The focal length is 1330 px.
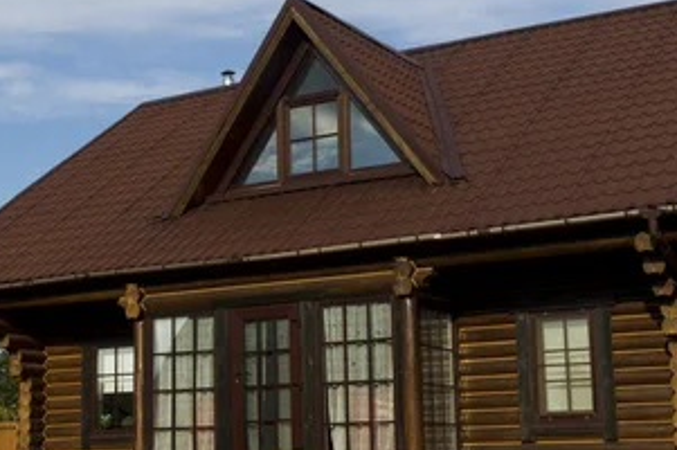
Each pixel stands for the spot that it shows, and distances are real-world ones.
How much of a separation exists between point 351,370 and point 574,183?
325cm

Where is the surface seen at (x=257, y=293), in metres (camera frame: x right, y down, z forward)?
(-0.96, 0.81, 15.70)

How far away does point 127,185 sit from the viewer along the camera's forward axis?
64.2ft

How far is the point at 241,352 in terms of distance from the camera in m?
15.8

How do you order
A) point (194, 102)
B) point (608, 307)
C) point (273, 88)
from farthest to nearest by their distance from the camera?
point (194, 102)
point (273, 88)
point (608, 307)

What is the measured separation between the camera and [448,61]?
1918 cm

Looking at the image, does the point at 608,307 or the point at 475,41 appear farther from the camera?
the point at 475,41

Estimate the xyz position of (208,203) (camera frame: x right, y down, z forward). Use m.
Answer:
(-1.73, -0.28, 17.59)

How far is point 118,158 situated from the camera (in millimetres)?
20964

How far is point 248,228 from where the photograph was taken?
16211 mm

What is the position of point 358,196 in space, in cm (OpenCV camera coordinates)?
(24, -34, 1604)

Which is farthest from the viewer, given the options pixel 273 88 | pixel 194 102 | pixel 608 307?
pixel 194 102

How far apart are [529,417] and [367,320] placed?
82.0 inches

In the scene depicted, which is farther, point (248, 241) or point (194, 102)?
point (194, 102)

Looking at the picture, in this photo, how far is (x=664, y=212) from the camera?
12933mm

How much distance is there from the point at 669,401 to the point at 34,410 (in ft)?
29.4

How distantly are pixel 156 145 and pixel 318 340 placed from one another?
6.72 metres

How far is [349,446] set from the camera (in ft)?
49.0

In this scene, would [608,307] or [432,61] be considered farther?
[432,61]

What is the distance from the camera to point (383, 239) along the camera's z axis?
14472 millimetres

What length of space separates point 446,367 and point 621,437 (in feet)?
6.94

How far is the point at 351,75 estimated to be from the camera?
637 inches

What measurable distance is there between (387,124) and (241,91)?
6.67 feet
